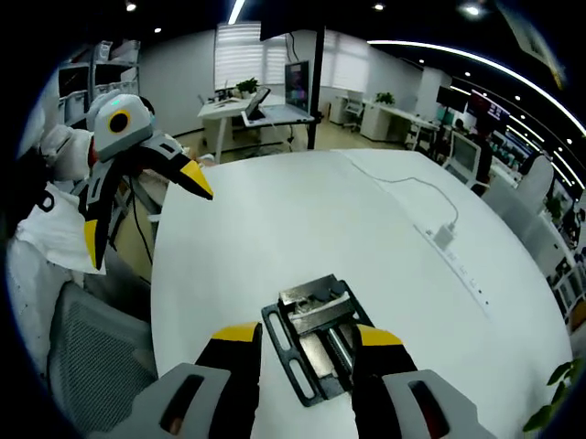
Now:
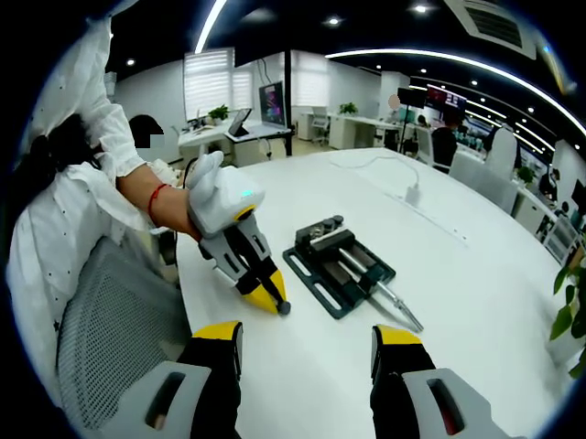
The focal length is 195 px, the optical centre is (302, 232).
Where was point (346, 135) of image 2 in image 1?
[379, 126]
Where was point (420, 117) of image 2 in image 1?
[458, 121]
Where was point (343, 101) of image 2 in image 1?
[381, 90]
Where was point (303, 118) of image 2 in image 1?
[337, 101]
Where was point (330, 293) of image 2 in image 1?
[306, 375]
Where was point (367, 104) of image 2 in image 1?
[405, 97]
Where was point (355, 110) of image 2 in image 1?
[392, 101]
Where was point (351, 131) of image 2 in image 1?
[385, 122]
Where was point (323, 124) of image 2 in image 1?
[357, 111]
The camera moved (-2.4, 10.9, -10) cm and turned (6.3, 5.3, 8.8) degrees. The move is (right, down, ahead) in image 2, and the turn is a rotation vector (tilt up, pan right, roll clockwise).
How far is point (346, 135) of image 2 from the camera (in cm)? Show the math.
Same point in image 1: (379, 126)
Lens distortion: too large to triangulate
Depth ~ 346.3 cm
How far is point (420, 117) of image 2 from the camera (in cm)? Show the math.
Same point in image 1: (458, 121)
Lens distortion: too large to triangulate
Depth ~ 297.0 cm
